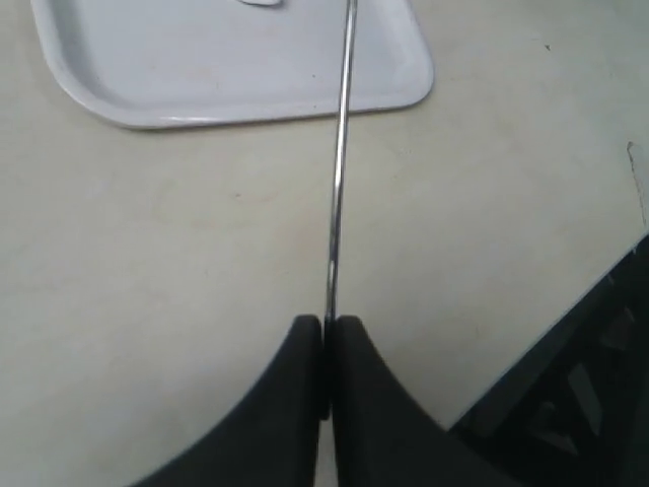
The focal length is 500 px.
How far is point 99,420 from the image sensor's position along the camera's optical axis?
156 millimetres

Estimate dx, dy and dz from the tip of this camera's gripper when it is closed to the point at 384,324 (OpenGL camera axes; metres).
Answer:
(0.025, -0.013, -0.097)

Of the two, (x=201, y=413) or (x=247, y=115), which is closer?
(x=201, y=413)

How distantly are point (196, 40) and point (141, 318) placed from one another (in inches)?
4.67

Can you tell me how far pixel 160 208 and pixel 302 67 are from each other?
10.0cm

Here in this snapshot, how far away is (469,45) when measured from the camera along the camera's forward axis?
1.001ft

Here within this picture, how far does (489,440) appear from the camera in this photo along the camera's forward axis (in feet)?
0.775

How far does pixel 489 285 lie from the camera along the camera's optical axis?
9.97 inches

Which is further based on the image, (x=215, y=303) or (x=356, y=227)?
(x=356, y=227)

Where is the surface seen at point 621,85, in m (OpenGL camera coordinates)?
(0.224, 0.101, -0.379)

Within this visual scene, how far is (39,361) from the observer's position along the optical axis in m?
0.154

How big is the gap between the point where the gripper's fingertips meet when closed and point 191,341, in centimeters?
7.5

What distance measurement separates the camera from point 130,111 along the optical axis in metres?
0.187

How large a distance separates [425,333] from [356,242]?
0.051m

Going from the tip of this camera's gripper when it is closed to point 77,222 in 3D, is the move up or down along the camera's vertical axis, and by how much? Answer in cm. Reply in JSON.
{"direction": "up", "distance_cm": 3.1}

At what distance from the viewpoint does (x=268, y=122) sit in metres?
0.220

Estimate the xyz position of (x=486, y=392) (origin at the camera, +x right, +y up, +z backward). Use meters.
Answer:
(0.075, -0.079, -0.232)

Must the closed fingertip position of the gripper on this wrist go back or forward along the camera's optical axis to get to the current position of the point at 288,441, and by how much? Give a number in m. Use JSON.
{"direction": "back", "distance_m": 0.051}

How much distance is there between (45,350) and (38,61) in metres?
0.102

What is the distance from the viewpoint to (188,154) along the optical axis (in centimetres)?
19.7

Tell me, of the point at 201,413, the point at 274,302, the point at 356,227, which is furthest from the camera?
the point at 356,227

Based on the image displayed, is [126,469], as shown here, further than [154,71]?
No

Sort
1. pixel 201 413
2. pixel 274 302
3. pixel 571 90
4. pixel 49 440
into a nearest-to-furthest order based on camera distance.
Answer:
pixel 49 440
pixel 201 413
pixel 274 302
pixel 571 90

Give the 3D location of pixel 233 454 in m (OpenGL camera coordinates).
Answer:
(-0.012, -0.030, -0.066)

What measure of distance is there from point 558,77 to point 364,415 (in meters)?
0.331

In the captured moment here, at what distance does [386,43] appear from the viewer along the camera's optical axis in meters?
0.270

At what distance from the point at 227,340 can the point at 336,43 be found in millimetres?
156
